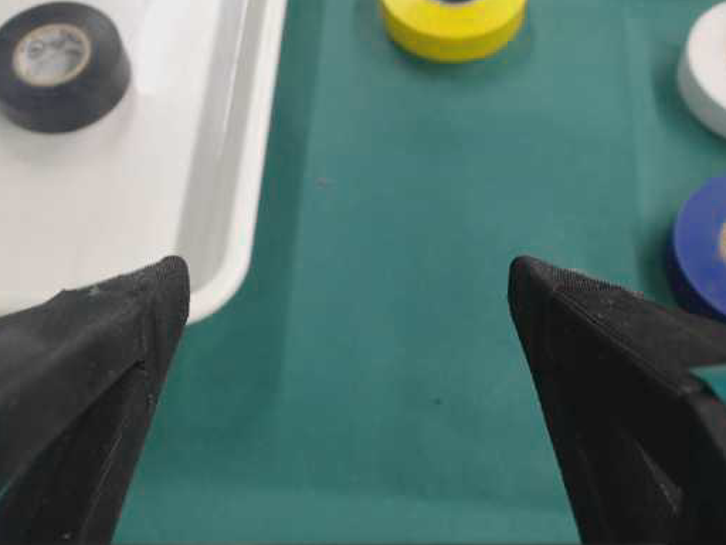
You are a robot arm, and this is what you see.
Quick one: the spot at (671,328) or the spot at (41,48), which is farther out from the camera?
The spot at (41,48)
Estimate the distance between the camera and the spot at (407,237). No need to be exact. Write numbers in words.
Four hundred six millimetres
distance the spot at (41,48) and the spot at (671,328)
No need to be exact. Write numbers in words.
Three hundred ninety-five millimetres
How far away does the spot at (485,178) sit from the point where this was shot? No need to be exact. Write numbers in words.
Four hundred twenty millimetres
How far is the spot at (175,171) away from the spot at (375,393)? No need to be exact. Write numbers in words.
One hundred forty-two millimetres
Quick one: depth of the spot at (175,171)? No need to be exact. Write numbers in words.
Four hundred twenty millimetres
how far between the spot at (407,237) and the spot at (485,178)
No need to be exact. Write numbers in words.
Forty-eight millimetres
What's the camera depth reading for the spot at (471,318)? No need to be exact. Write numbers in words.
Three hundred eighty-nine millimetres
